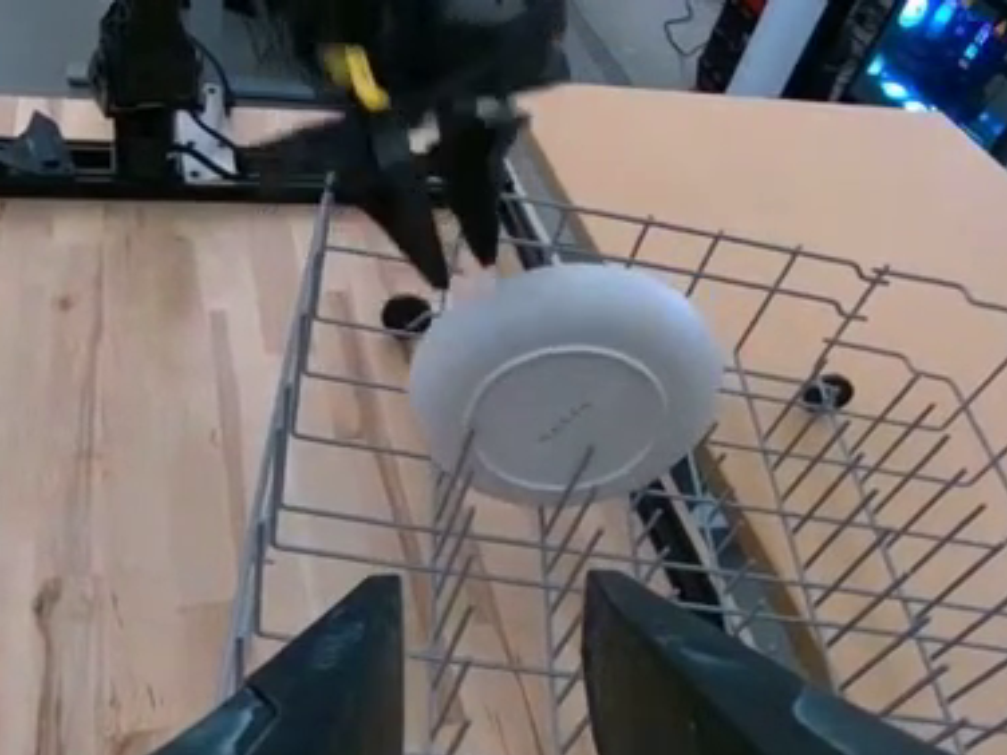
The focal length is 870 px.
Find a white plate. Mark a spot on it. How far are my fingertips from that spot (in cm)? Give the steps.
Where the fingertips would meet: at (491, 626), depth: about 10.9 cm
White plate: at (566, 384), depth: about 51.2 cm
Forward = object depth - fingertip depth = 51.2 - 10.9 = 40.3 cm
Right of the fingertips: about 8.3 cm
Down from the fingertips: about -7.4 cm
Total distance = sqrt(forward^2 + right^2 + down^2) = sqrt(40.3^2 + 8.3^2 + (-7.4)^2) = 41.8 cm
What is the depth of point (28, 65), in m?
2.37
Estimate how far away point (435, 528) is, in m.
0.63
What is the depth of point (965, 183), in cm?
119.9
